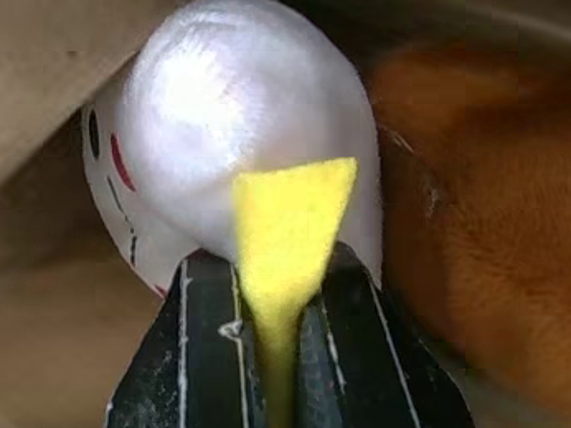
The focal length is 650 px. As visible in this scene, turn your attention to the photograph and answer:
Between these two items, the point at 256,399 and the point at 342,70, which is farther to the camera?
the point at 342,70

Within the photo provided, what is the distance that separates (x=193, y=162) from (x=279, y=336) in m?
0.023

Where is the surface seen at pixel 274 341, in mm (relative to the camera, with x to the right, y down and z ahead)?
(-1, 15, 76)

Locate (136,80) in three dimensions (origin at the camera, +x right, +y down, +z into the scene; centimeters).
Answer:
(-2.0, -1.8, 8.5)

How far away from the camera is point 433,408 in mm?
67

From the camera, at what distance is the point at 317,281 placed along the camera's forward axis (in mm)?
76

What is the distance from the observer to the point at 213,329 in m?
0.069

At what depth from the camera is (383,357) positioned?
0.228ft

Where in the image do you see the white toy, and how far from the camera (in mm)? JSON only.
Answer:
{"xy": [228, 126], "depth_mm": 78}

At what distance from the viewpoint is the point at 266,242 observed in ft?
0.247

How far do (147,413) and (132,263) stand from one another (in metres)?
0.042

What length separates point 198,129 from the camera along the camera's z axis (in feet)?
0.261

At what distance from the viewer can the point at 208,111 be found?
7.9 cm

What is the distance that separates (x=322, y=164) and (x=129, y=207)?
3.0 cm

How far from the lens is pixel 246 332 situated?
6.9 cm

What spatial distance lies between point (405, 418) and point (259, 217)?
0.086 feet
